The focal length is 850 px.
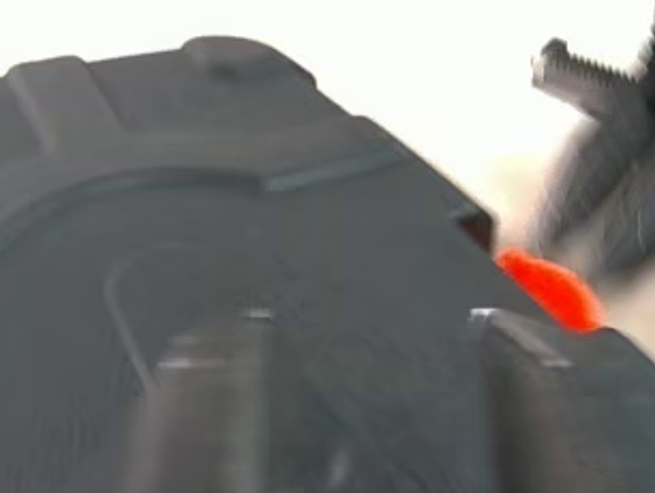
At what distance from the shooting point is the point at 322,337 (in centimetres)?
12.1

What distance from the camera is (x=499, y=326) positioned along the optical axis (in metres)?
0.107

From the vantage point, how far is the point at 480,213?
16.8 cm

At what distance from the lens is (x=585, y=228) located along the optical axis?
21.2cm

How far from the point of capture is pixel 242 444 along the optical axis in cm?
7.4

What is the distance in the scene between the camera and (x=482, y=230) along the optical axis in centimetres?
17.0

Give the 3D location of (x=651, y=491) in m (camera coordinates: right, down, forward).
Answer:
(0.027, 0.020, 0.070)

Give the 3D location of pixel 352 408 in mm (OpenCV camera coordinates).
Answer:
(3, 21, 107)

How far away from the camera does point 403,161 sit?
0.588 ft

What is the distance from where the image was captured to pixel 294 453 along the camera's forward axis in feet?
0.328

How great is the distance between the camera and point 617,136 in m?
0.216

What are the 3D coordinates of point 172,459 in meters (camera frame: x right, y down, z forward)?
(-0.014, 0.018, 0.072)
